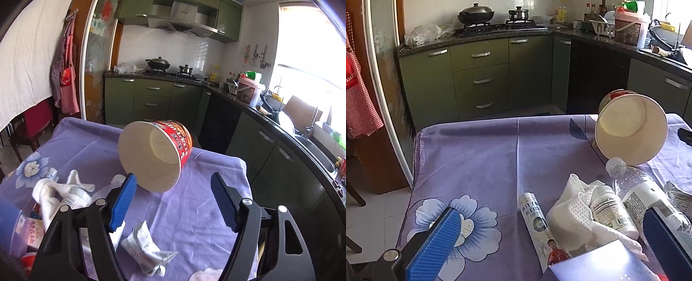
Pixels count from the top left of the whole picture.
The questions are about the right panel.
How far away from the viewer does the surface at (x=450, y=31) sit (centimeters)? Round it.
roughly 177 centimeters
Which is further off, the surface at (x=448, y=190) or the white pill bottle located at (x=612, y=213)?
the surface at (x=448, y=190)
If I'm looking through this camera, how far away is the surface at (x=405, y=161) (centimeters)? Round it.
roughly 123 centimeters
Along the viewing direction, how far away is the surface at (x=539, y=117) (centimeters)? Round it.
roughly 48 centimeters
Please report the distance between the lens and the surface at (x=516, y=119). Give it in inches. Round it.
roughly 19 inches
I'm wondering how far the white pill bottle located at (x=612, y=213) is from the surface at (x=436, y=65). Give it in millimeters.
roughly 1635 millimeters
